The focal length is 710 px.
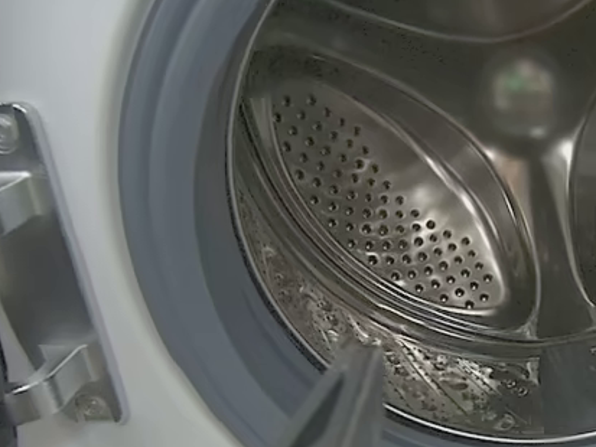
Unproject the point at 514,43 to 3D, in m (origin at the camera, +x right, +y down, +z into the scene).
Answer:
(0.180, -0.156, 0.612)

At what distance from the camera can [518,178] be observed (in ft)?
2.135

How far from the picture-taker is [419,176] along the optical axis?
2.242 ft

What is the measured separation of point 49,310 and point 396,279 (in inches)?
16.73

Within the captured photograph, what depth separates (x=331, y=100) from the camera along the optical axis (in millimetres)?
694

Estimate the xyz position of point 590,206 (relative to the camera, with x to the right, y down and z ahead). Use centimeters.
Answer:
(26.8, -2.1, 64.3)

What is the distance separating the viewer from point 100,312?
0.349 m

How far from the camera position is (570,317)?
686mm

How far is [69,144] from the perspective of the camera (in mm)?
323

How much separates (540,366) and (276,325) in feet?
1.178

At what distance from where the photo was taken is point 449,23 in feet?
2.031

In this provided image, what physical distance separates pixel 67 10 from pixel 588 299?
0.537 metres

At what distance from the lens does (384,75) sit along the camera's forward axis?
65.2 cm

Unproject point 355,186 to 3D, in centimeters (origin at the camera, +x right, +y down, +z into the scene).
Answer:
(5.4, -3.5, 71.3)

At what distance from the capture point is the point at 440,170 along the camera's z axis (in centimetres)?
67.0

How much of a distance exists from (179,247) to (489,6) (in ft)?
1.293
